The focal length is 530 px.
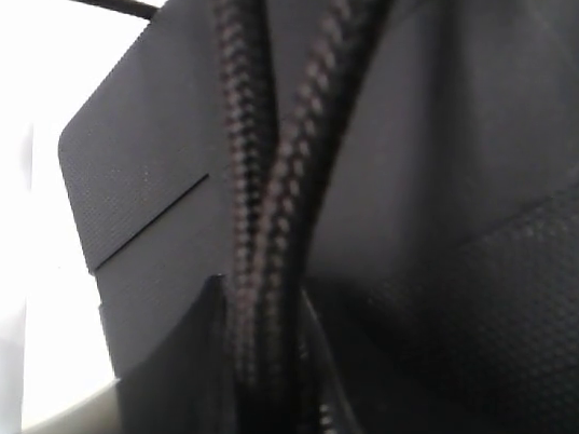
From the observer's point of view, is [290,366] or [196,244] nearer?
[290,366]

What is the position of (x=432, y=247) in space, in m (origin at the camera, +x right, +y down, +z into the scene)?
(0.029, 0.006, 0.108)

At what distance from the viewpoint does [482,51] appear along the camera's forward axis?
10.3 centimetres

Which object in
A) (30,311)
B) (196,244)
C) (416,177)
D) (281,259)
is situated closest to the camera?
(281,259)

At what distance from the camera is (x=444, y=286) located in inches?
4.17

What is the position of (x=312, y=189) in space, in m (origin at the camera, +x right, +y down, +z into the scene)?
(0.003, -0.004, 0.078)

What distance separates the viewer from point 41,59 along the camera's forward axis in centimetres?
44.6

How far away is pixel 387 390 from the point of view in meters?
0.073

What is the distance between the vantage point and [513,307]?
9.7 centimetres

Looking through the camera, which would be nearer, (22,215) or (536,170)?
(536,170)

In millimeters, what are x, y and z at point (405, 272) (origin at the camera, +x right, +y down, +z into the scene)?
(24, 11, 112)

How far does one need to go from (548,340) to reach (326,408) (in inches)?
1.75

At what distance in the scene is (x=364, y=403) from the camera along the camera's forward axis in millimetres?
69

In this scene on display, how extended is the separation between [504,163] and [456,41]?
0.088 ft

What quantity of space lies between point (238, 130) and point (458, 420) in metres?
0.051

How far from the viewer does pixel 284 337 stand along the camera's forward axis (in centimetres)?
8.4

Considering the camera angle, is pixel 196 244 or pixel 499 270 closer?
pixel 499 270

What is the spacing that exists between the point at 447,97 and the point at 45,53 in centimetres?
42.6

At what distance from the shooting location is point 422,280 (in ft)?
0.359

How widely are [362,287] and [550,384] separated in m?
0.040

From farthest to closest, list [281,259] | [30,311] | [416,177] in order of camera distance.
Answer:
[30,311] → [416,177] → [281,259]

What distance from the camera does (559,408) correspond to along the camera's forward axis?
9.2cm
